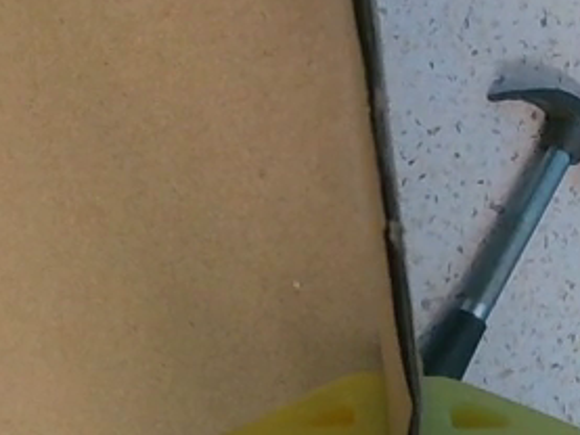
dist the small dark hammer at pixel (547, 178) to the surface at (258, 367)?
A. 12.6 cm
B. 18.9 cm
B.
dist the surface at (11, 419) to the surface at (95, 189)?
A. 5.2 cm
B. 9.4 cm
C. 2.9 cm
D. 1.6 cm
A.
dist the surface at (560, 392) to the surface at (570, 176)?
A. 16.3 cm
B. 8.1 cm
B.
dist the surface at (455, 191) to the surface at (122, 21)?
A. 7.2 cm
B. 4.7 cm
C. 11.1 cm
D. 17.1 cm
D.
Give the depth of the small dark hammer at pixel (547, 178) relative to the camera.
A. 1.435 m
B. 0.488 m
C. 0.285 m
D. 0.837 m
C.
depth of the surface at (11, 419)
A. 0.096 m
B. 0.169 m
B.
